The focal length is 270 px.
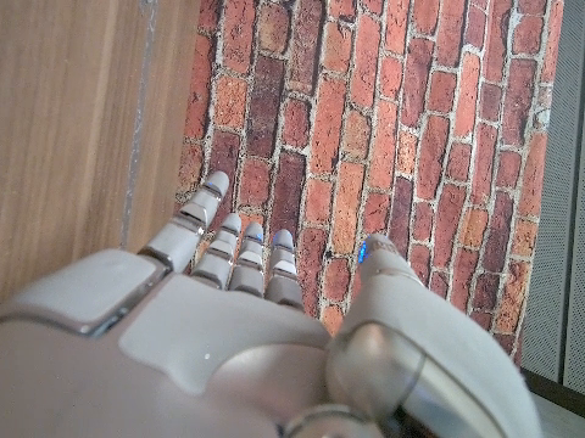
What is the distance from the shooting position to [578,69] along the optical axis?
46.13 inches

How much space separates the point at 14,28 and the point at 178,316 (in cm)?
11.4

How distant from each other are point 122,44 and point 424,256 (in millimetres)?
668

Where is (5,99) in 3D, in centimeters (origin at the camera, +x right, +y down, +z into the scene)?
(-10.2, -3.9, 9.0)

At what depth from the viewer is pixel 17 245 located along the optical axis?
10.2 cm

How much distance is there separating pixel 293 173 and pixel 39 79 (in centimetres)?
46.8

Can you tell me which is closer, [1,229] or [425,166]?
[1,229]

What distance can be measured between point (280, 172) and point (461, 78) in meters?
0.477

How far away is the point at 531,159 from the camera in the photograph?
2.291 feet

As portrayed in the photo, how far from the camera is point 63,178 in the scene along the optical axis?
0.130 meters

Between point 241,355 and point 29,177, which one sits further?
point 29,177

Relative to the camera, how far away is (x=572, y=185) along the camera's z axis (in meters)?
1.168

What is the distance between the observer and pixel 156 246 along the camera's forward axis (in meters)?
0.089

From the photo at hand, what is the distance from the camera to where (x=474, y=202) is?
0.682 meters

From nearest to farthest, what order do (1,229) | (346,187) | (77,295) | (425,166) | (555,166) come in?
(77,295), (1,229), (346,187), (425,166), (555,166)

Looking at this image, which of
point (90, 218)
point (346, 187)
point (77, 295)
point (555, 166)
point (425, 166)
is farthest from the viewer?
point (555, 166)

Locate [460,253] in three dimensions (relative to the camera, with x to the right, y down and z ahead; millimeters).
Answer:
(404, 79, 688)

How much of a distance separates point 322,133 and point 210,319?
548 millimetres

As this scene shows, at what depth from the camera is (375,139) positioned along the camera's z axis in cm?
60.9

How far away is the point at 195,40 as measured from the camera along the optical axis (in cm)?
48.9

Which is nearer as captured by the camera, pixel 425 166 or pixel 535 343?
pixel 425 166

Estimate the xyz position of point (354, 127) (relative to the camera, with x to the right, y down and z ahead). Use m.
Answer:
(0.128, -0.180, 0.593)
